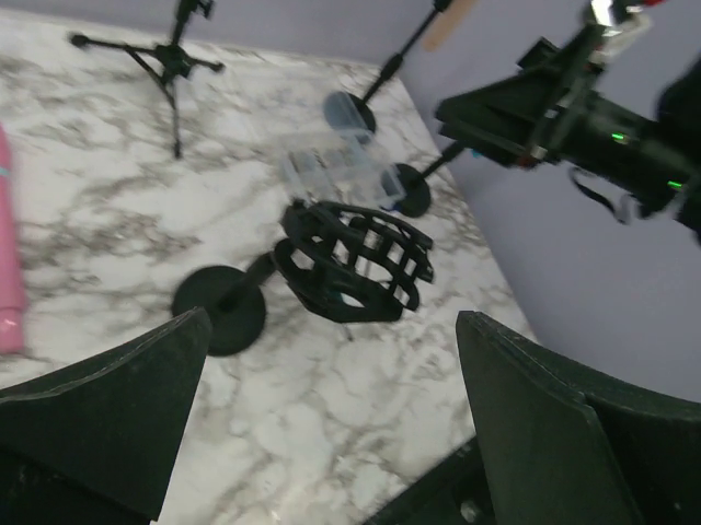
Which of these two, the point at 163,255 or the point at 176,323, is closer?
the point at 176,323

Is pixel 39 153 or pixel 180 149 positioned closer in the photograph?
pixel 39 153

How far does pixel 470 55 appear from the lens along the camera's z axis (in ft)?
2.774

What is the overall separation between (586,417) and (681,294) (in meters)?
0.776

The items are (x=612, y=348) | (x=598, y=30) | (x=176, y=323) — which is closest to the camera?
(x=176, y=323)

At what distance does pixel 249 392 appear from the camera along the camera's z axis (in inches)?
18.94

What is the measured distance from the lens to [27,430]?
0.214 ft

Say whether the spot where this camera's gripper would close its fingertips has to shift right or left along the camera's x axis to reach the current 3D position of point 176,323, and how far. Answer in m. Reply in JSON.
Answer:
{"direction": "left", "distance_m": 0.046}

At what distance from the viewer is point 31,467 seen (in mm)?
66

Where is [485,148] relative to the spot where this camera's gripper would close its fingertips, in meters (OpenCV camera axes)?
(0.110, -0.112, 0.185)

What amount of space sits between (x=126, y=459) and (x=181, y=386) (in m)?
0.031

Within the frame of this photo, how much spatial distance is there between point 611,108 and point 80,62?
592 millimetres

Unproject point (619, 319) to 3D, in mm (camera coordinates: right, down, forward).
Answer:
(468, 92, 748)

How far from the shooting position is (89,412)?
0.080 meters

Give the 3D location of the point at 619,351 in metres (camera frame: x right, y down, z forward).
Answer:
(0.475, 0.150, 0.759)

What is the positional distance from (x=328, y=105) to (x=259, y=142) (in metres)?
0.179

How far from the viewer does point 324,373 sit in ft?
1.777

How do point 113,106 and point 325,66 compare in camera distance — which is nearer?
point 113,106

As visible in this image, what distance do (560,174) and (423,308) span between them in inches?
14.25

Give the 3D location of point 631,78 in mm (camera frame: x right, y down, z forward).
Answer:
(431, -294, 657)

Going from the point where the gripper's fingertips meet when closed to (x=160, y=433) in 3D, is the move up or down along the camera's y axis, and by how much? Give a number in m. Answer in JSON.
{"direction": "down", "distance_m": 0.024}

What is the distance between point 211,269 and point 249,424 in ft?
0.597

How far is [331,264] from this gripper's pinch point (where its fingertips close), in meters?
0.109

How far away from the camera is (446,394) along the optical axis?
0.640 meters

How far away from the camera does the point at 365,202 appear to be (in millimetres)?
704

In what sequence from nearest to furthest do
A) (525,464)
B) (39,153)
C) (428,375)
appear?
1. (525,464)
2. (39,153)
3. (428,375)

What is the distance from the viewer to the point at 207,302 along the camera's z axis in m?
0.481
